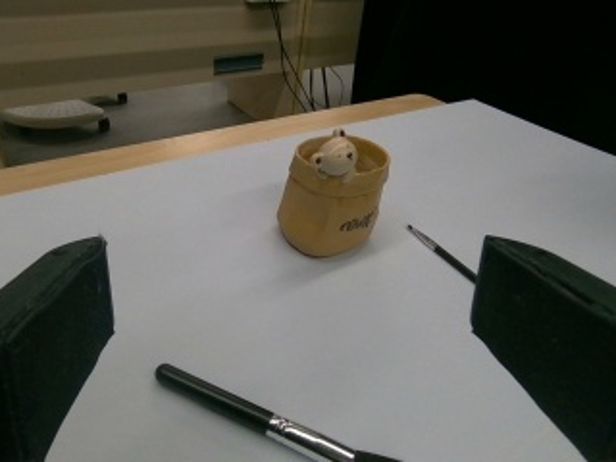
Not the length, the width: how wide is the tan sack-shaped holder?
3.0 in
Is it the black makeup brush at (264,416) or the thin black brush at (441,255) that's farther from the camera?
the thin black brush
